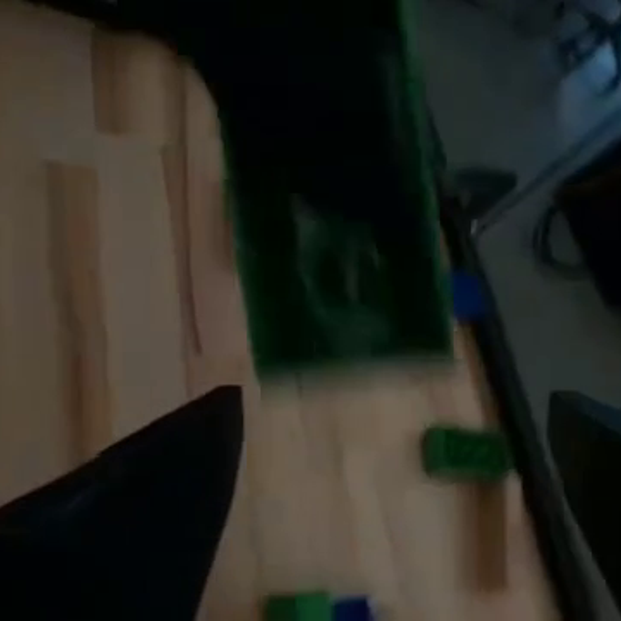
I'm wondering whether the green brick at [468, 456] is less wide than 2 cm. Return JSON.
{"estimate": false}
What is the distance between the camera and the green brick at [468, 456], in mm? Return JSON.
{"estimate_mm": 392}
